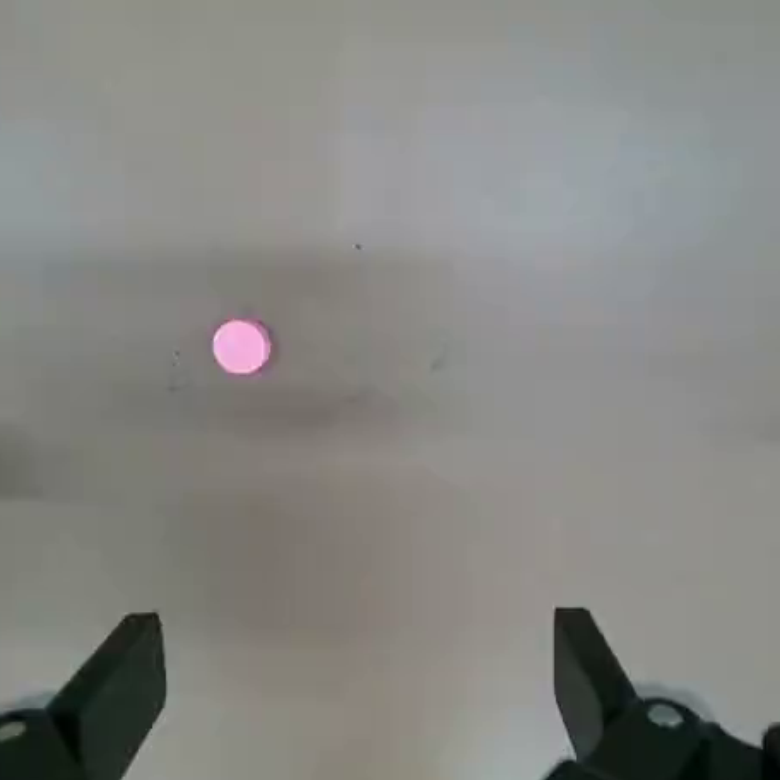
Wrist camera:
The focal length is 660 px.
<question>lateral delta fingertips to the pink cap @ (240, 348)
I need it in meters.</question>
<answer>left by 0.11</answer>
<question>What's the along-axis gap between the gripper tips and the pink cap @ (240, 348), in meters? Digits only.</question>
<answer>0.32</answer>
